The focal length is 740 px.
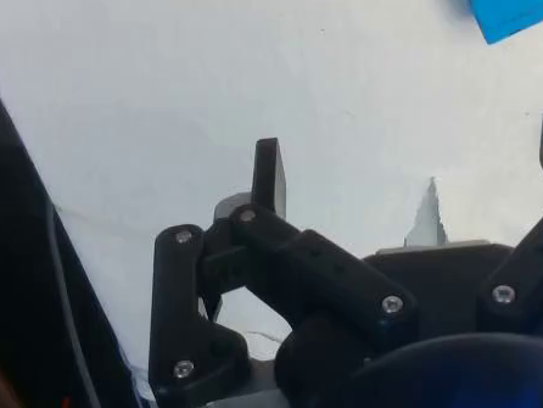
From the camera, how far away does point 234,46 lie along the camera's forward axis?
1.989 ft

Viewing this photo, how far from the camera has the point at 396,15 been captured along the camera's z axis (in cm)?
57.7

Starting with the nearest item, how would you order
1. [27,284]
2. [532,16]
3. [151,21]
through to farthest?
[532,16] → [151,21] → [27,284]

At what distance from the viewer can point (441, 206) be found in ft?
2.33

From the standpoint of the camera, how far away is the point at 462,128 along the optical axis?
2.120ft

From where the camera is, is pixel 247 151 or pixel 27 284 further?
pixel 27 284

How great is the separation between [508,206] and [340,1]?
27.0 cm

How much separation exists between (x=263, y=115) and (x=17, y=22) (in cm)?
20.8

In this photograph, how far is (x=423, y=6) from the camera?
57.1 cm

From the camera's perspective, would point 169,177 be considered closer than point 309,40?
No

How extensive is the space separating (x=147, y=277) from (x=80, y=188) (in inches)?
5.37

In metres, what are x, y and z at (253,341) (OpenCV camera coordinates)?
(-0.021, 0.164, 0.879)

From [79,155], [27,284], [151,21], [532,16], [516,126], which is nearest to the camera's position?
[532,16]

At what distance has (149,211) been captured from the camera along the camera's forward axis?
2.432 ft

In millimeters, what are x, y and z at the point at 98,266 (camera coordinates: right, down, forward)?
(-185, 67, 802)

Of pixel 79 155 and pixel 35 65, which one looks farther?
pixel 79 155

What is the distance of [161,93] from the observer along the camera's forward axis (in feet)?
2.11

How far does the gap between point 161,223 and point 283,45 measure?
241 mm

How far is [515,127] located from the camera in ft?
2.10

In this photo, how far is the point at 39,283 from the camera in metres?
1.75

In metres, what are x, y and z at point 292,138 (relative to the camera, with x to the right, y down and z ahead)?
(0.019, -0.059, 0.666)

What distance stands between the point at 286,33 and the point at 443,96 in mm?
144

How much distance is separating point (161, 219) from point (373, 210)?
0.21 metres
